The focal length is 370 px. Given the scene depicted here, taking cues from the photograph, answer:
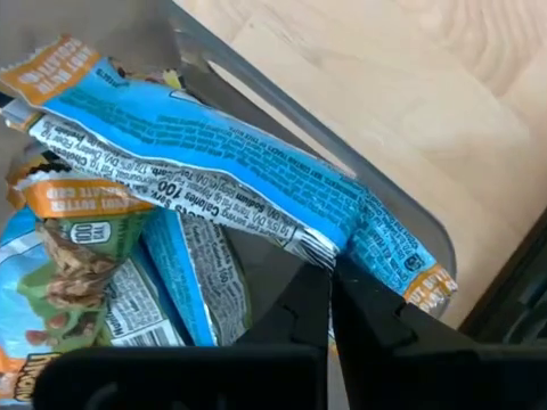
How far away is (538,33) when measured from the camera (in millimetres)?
187

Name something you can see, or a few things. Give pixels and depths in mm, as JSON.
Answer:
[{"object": "long blue bar", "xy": [234, 181], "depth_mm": 96}]

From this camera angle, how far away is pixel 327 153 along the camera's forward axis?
18.8cm

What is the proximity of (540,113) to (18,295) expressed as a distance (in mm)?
259

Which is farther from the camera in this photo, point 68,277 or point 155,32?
point 155,32

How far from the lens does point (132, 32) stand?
167mm

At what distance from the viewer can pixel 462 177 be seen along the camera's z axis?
0.198 m

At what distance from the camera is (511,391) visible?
35 millimetres

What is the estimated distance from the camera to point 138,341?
0.522ft

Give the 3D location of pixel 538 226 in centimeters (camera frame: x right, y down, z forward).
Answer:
(15.5, 1.2, 20.7)

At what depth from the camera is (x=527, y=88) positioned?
19.2cm

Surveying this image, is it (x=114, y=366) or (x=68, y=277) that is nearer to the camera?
(x=114, y=366)

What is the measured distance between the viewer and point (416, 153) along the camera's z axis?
0.193m

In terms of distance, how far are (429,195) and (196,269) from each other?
12.8cm

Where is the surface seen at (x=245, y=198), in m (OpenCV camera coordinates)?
(-0.007, -0.002, 0.097)

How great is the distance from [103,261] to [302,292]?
0.292ft

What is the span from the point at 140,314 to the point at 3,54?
0.411 ft

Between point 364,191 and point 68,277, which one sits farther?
point 68,277
